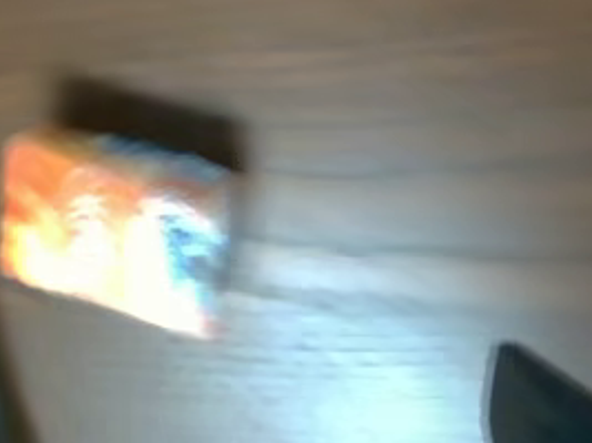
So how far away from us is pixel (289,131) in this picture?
22.8 cm
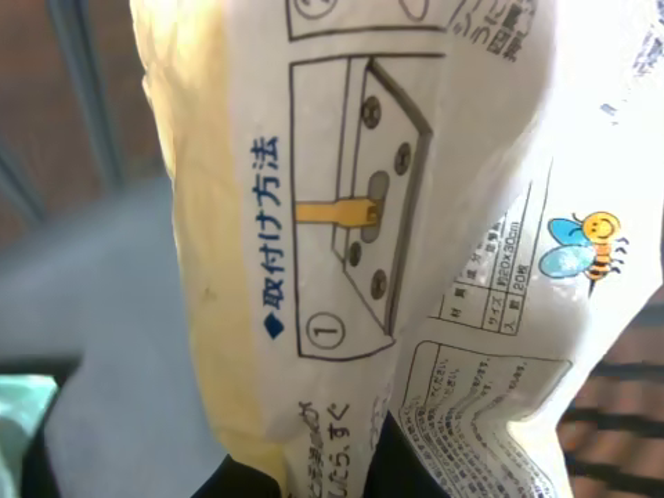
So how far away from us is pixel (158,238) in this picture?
23.4 cm
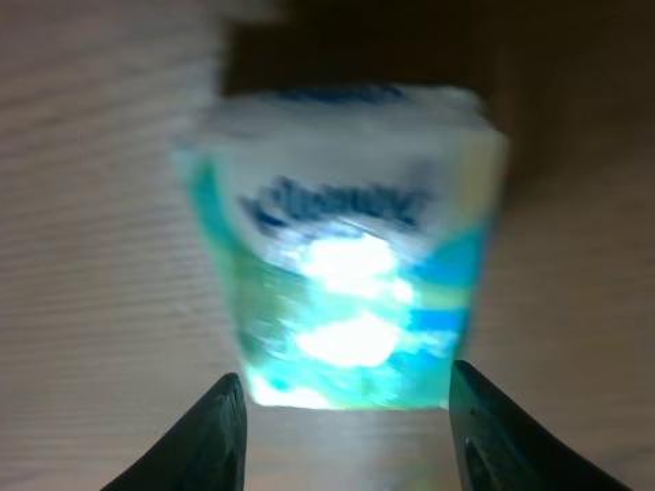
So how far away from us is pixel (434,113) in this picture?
7.1 cm
